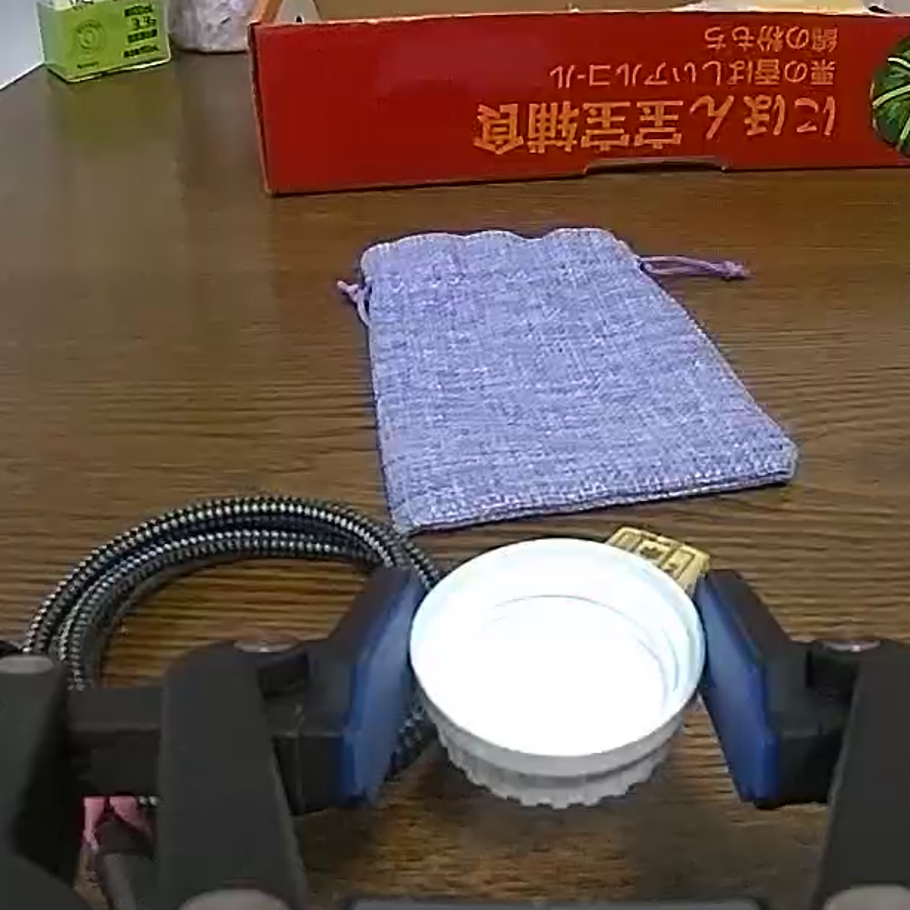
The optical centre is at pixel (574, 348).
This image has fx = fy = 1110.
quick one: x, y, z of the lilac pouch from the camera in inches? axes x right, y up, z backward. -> 0.1, -0.6, -11.7
